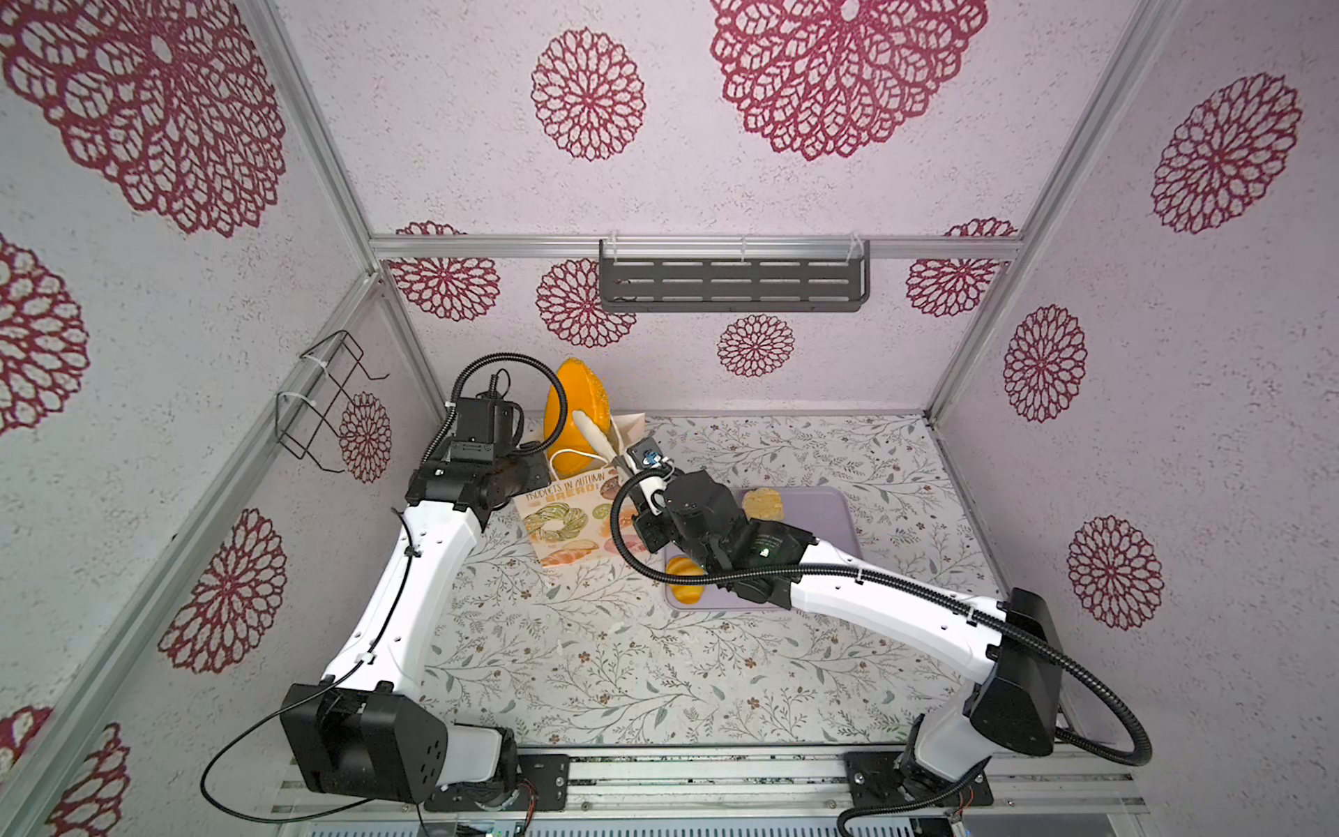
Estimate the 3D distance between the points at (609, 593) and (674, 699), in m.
0.220
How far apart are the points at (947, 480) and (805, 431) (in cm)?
31.6
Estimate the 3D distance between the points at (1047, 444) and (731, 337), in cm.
62.7
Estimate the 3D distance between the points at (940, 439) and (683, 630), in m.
0.804
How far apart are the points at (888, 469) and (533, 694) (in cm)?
84.5
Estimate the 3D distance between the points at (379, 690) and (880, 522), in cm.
92.2
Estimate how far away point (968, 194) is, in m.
0.897
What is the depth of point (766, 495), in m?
1.031
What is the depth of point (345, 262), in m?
0.916
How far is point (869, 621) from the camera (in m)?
0.496
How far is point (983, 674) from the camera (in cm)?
44.3
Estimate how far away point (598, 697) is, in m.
0.836
